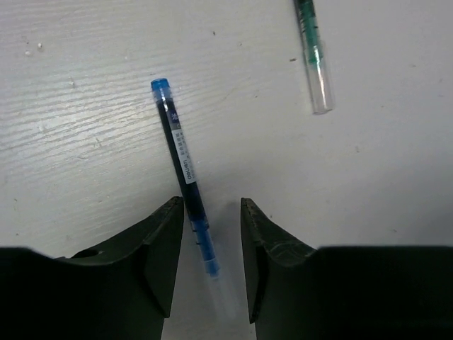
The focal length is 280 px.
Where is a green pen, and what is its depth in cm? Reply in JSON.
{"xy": [312, 45], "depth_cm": 17.0}
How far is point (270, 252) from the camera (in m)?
0.075
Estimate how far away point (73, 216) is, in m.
0.145
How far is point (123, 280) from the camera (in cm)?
6.3
